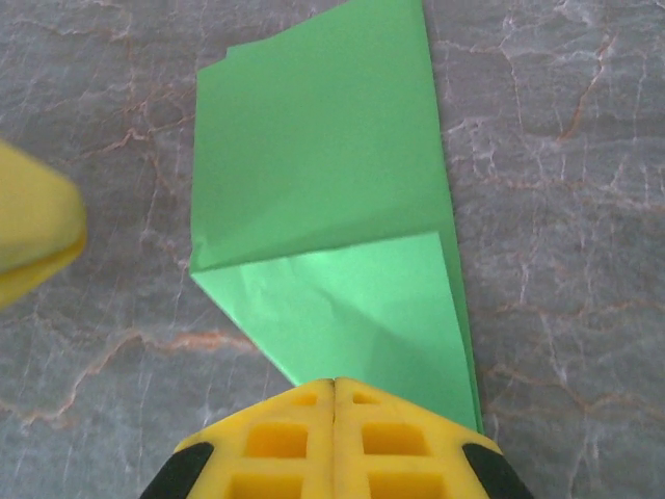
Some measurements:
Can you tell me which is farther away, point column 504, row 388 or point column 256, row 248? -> point column 256, row 248
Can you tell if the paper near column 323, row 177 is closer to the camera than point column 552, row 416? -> no
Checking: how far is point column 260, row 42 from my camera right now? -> about 18.2 cm
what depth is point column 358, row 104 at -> about 15.5 cm
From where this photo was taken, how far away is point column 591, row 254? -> about 11.8 cm
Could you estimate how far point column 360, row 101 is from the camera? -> about 15.5 cm
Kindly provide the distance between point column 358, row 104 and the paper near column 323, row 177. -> about 3.2 cm
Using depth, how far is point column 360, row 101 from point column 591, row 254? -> about 9.5 cm
